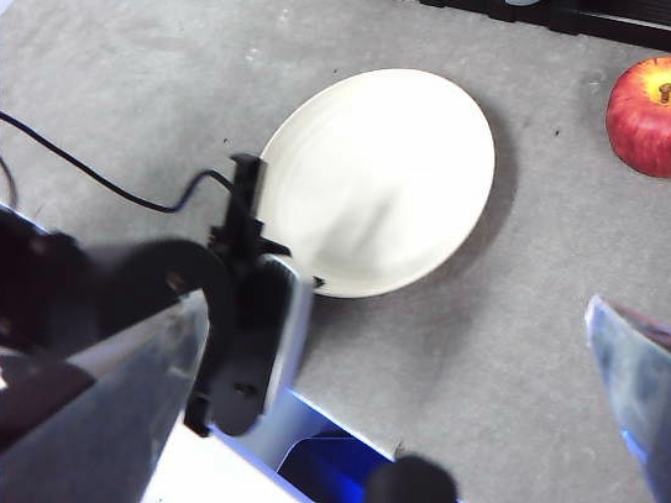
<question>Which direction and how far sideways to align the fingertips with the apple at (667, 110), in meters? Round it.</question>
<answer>Estimate: 0.16 m right.</answer>
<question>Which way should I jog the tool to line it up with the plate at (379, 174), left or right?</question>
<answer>Left, no doubt.</answer>
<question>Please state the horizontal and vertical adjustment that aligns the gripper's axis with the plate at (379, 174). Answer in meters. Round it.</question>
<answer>It's 0.02 m left and 0.07 m down.</answer>
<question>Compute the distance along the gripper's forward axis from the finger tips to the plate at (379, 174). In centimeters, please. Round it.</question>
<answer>Around 31 cm forward.</answer>
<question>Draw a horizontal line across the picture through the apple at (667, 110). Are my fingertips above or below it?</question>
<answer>In the picture, the fingertips are below the apple at (667, 110).</answer>
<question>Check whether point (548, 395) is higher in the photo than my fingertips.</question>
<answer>No.</answer>
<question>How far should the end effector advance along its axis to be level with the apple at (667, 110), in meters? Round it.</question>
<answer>Approx. 0.21 m.</answer>
